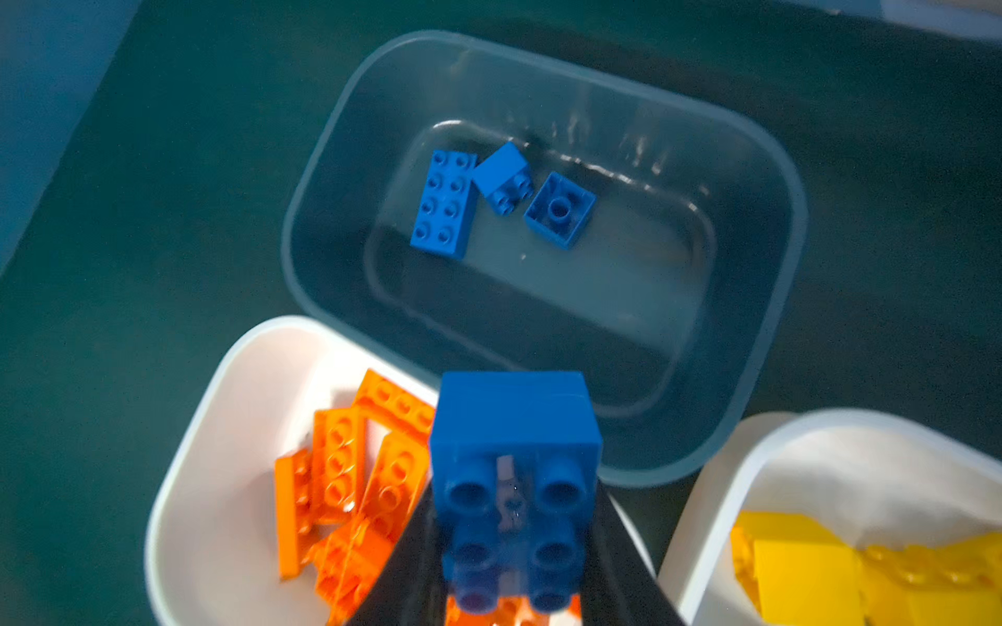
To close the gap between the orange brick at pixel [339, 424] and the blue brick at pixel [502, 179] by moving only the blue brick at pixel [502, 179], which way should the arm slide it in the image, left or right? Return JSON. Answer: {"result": "left"}
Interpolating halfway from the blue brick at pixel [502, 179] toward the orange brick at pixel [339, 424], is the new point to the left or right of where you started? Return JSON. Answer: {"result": "left"}
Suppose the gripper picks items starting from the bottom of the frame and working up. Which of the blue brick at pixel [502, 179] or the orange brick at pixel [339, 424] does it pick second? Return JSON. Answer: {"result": "the blue brick"}
